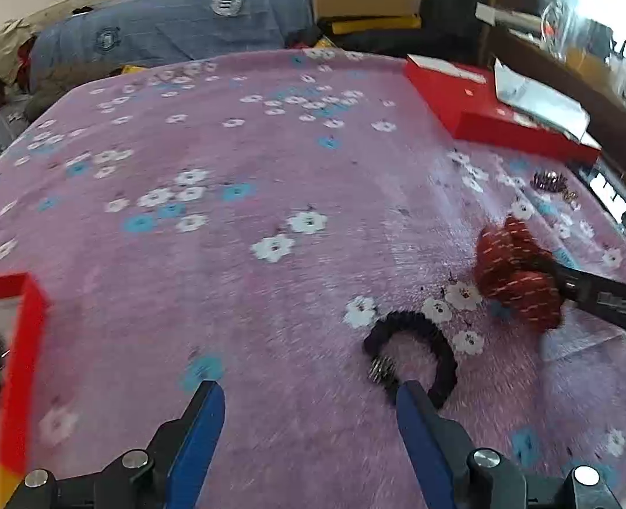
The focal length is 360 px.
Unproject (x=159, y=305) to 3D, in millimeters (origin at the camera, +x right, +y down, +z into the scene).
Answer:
(-91, 28, 198)

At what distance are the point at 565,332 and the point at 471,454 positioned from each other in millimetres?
187

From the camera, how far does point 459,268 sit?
0.229 metres

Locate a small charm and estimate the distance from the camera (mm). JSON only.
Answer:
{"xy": [380, 370], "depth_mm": 175}

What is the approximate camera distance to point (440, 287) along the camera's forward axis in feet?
0.711

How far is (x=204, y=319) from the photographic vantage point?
193mm

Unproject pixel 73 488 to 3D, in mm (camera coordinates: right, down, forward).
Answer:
(-55, 51, 55)

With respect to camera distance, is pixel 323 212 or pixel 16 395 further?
pixel 323 212

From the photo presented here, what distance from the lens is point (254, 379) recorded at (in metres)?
0.169

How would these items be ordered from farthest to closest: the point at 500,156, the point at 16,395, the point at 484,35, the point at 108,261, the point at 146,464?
the point at 484,35, the point at 500,156, the point at 108,261, the point at 16,395, the point at 146,464

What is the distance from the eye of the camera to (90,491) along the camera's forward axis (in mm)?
56

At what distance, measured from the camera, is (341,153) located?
0.323 metres

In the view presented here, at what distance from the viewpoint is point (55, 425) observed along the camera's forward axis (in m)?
0.138

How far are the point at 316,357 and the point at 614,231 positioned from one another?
1.082ft

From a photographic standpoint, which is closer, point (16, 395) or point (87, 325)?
point (16, 395)

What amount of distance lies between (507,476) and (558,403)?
0.493 feet

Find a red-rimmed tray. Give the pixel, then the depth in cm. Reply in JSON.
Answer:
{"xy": [23, 349], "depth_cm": 15.0}

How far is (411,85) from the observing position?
19.19 inches

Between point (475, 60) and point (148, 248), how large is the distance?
137.7 cm
